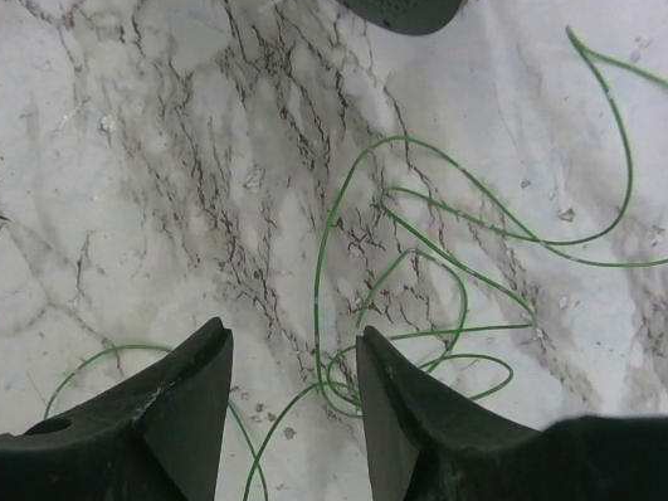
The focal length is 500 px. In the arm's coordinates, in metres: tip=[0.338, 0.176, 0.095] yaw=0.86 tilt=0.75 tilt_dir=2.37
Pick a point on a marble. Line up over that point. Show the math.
Marble: pixel (135, 140)
Going straight down, the gripper lands at: (289, 294)
Error right in the picture ≈ -0.068 m
Error up in the picture ≈ 0.071 m
Picture right, in the arm's axes = (cos(yaw), sin(yaw)) = (cos(0.86), sin(0.86)) = (0.652, 0.758)
Picture up, in the arm's axes = (-sin(yaw), cos(yaw)) = (-0.758, 0.652)
Move = error right × picture right + error up × picture up = -0.068 × (0.652, 0.758) + 0.071 × (-0.758, 0.652) = (-0.098, -0.005) m
Target = tip + move = (0.338, 0.176) + (-0.098, -0.005) = (0.240, 0.171) m
Length of the move = √((-0.098)² + (-0.005)²) = 0.098 m
Lined up to begin with (within 0.02 m)? 0.098 ≥ 0.02, so no
